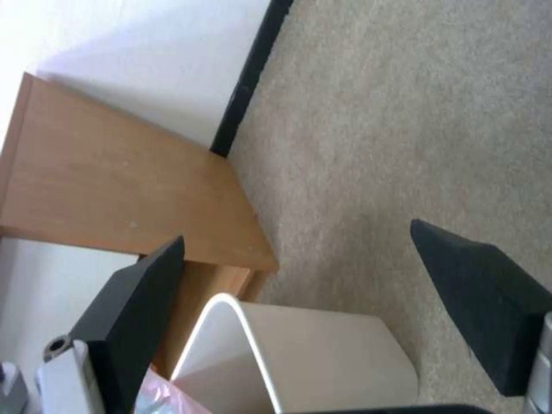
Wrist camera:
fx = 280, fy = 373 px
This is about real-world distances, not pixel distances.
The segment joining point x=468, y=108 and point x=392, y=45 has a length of fifteen centimetres.
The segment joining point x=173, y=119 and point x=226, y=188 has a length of eighteen centimetres.
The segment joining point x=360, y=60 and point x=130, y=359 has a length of fifty-two centimetres.
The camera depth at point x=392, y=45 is forty-six centimetres.
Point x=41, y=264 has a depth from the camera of thirty-three centimetres.
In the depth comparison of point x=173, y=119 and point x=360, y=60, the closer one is point x=360, y=60.
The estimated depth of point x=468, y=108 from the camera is thirty-seven centimetres.
